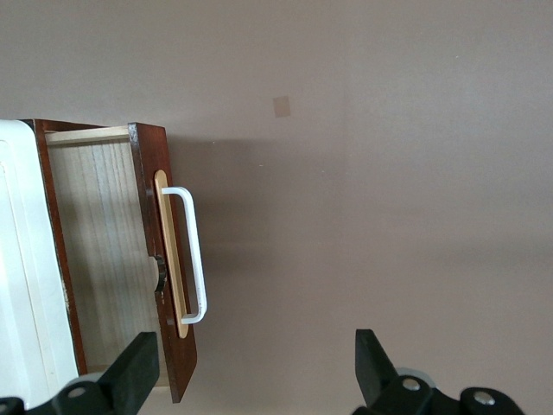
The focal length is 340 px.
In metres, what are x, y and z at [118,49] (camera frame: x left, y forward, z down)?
(0.240, 0.499, -0.244)

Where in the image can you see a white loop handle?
(194, 255)

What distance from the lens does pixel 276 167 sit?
1.707ft

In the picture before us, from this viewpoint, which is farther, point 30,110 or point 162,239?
point 30,110

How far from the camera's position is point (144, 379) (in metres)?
0.13

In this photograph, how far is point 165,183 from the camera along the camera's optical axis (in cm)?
40.0

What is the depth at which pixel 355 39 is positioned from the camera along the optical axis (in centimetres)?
47.5

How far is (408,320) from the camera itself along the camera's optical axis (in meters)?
0.56

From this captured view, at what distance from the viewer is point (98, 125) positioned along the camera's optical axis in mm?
508

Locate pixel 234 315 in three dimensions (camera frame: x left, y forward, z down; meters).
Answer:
(0.077, 0.578, 0.178)

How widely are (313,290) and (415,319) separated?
0.583 ft

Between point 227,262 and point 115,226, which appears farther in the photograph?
point 227,262

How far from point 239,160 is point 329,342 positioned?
34.4 cm

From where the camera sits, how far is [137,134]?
1.110 feet

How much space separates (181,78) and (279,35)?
0.516 ft

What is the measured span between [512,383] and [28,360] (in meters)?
0.70

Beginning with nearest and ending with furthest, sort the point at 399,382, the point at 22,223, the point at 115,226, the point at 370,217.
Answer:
the point at 399,382
the point at 22,223
the point at 115,226
the point at 370,217

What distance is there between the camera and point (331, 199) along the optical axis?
525mm
